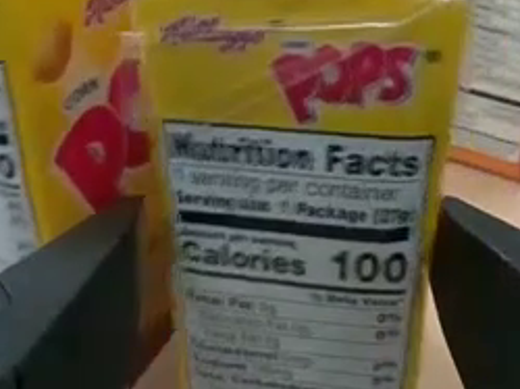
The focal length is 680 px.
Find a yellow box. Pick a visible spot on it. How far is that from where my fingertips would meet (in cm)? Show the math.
Where the fingertips would meet: pixel (295, 229), depth: about 11.0 cm
Yellow box: pixel (304, 9), depth: about 7.9 cm
Ahead = object depth - fingertip depth = 7.9 - 11.0 = -3.1 cm
Right of the fingertips: about -0.2 cm
Down from the fingertips: about -3.1 cm
Total distance = sqrt(ahead^2 + right^2 + down^2) = sqrt((-3.1)^2 + (-0.2)^2 + (-3.1)^2) = 4.4 cm
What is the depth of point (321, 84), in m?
0.08
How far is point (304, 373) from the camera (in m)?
0.10
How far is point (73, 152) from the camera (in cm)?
13.0
